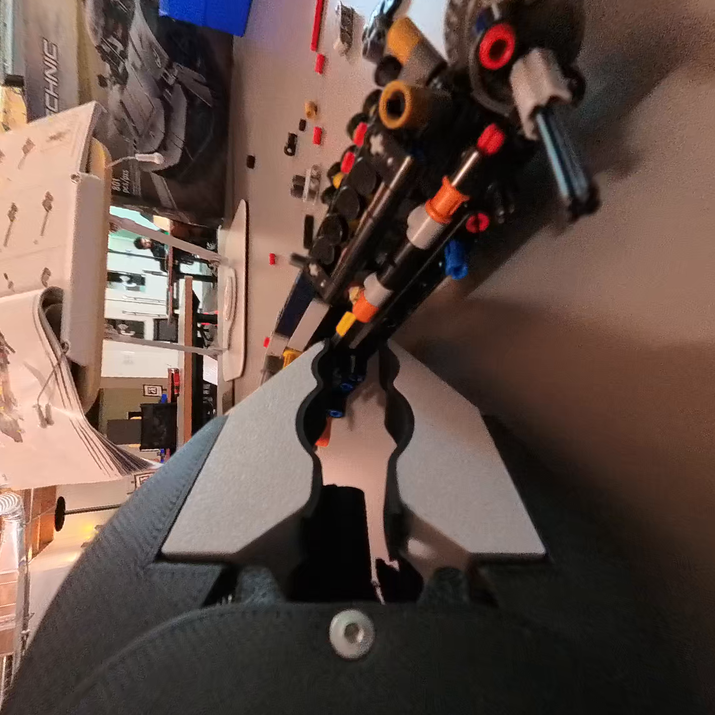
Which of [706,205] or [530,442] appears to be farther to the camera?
[530,442]

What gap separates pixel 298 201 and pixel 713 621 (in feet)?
0.992

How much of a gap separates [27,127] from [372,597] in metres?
0.677

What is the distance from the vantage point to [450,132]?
0.083 meters

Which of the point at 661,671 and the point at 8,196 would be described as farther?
the point at 8,196

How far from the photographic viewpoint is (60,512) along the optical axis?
160.22 inches

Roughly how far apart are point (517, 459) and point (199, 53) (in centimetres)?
77.1

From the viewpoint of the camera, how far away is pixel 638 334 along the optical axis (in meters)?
0.079

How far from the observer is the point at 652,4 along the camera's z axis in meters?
0.083

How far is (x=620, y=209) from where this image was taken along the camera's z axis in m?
0.085

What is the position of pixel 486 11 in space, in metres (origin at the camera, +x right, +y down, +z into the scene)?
(0.024, -0.064, 0.073)

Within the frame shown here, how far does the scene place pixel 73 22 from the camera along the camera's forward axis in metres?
0.527

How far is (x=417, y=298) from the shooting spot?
11.2cm

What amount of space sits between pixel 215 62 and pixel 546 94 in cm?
73.8

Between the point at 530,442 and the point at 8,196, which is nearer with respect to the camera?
the point at 530,442

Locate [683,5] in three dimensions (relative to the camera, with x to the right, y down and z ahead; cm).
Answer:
(6.5, -7.0, 7.9)

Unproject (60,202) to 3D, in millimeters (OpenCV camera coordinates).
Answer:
(-336, -172, 423)

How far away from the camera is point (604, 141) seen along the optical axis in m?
0.090

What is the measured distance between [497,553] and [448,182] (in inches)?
2.95

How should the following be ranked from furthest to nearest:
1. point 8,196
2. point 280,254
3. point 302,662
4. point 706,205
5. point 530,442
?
point 8,196 > point 280,254 > point 530,442 > point 706,205 > point 302,662

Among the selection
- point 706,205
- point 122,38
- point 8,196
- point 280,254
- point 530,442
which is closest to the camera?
point 706,205

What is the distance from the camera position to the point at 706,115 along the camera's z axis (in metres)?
0.073

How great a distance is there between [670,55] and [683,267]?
44 millimetres
